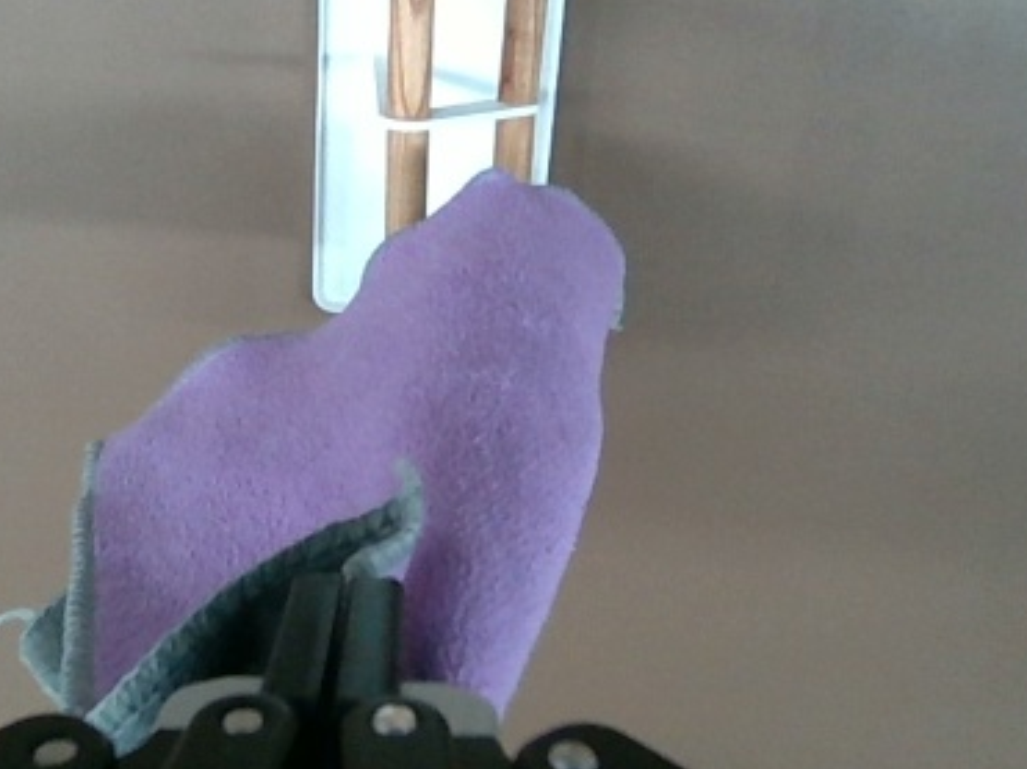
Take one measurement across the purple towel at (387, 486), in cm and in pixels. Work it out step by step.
True size: about 7.7 cm
Opposite edges: (159, 403), (568, 552)
Apparent size = sqrt((568 - 159)^2 + (552 - 403)^2) = 435 px
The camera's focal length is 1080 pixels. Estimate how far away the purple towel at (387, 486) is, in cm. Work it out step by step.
Depth = focal length * true size / apparent size = 1080 * 7.7 / 435 = 19.1 cm
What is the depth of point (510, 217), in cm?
23.1
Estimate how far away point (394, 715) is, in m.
0.120
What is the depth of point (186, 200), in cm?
50.1
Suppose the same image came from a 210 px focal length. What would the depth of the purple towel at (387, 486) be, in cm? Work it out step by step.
Depth = focal length * true size / apparent size = 210 * 7.7 / 435 = 3.7 cm
